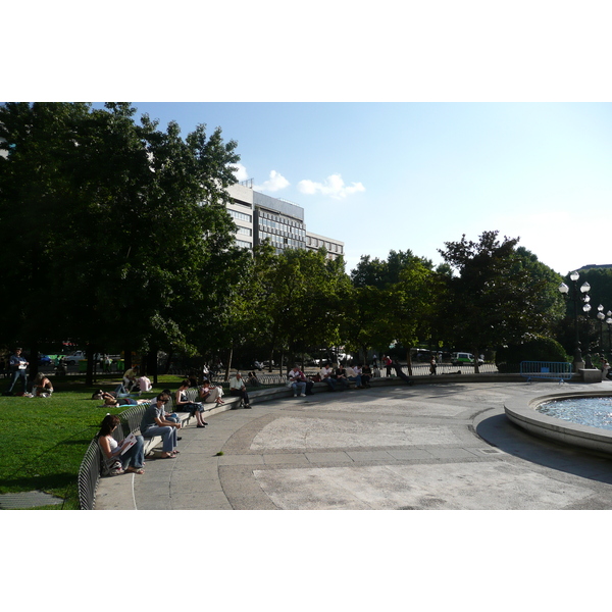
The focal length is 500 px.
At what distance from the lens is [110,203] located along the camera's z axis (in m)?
21.2

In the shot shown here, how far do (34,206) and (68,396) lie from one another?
30.3 ft

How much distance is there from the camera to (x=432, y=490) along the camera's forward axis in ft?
24.0

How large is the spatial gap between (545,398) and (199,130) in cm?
1822

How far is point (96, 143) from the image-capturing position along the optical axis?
20.2 metres

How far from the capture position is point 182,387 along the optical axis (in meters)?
13.6

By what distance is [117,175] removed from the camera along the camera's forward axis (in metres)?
19.6

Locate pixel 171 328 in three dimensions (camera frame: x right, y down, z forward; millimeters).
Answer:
(-5495, 940, 20547)

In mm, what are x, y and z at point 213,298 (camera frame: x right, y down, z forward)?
(-4135, -343, 22469)

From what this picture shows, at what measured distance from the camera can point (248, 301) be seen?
30.8 metres

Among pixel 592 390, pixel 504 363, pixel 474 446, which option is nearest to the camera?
pixel 474 446

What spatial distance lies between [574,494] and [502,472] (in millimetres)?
1317

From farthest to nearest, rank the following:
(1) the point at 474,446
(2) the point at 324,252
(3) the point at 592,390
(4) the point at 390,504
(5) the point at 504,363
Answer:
(2) the point at 324,252 > (5) the point at 504,363 > (3) the point at 592,390 > (1) the point at 474,446 > (4) the point at 390,504

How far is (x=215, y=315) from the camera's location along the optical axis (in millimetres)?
23156

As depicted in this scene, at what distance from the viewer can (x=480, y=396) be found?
64.9 ft

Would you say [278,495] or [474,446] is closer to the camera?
[278,495]

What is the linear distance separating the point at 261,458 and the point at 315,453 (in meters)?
1.12

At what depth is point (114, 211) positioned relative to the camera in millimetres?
20844

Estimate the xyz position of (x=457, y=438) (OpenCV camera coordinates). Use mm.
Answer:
(3435, 2996, 11375)

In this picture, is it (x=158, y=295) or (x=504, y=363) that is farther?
(x=504, y=363)

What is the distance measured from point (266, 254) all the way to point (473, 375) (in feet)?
48.0

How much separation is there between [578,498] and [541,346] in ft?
84.2

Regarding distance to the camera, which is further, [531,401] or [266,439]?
[531,401]
